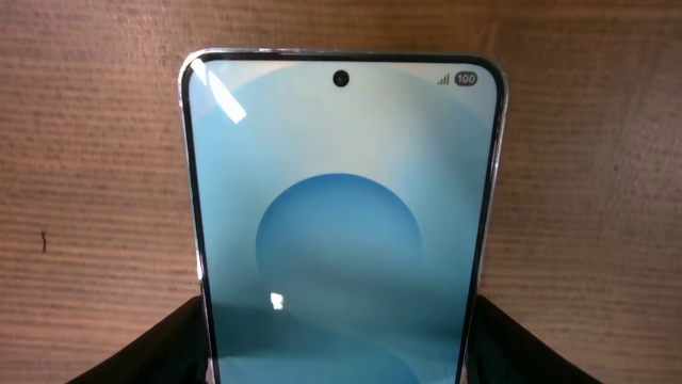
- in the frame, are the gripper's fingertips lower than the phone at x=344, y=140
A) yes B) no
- A)
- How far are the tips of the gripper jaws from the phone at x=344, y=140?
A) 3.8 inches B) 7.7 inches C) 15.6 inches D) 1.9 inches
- D)
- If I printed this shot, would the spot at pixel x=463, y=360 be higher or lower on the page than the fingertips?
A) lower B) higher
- A)
